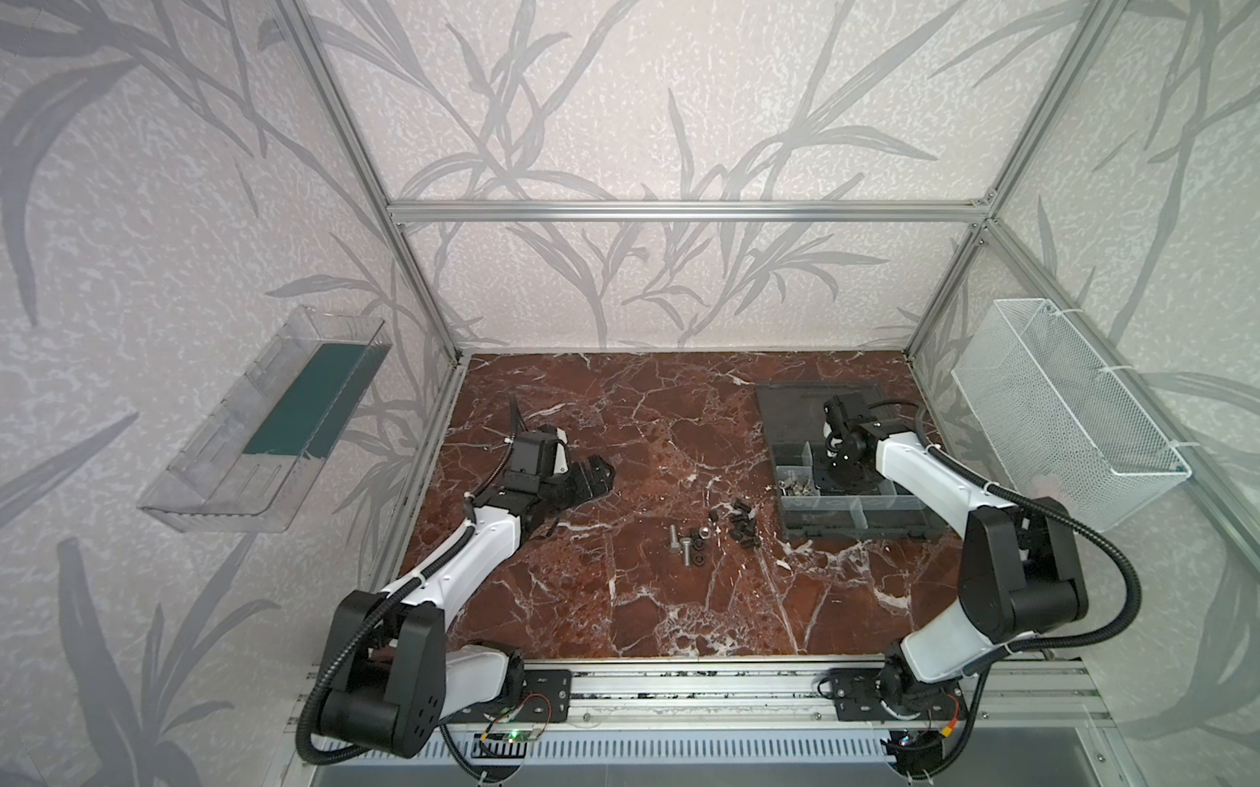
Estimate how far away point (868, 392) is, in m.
1.16
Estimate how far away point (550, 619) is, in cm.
83.1
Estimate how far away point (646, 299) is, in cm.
116.1
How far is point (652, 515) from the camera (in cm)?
95.4
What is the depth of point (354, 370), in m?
0.70
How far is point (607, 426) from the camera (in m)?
1.09
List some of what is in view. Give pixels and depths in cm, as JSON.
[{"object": "silver wing nut in box", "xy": [792, 486], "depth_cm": 96.4}, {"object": "pile of screws and nuts", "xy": [692, 552], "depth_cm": 89.4}, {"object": "aluminium base rail", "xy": [656, 688], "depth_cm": 77.4}, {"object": "black socket screw", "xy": [743, 524], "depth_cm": 93.2}]
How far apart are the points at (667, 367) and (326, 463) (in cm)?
74.5
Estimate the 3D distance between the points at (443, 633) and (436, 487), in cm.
61.9
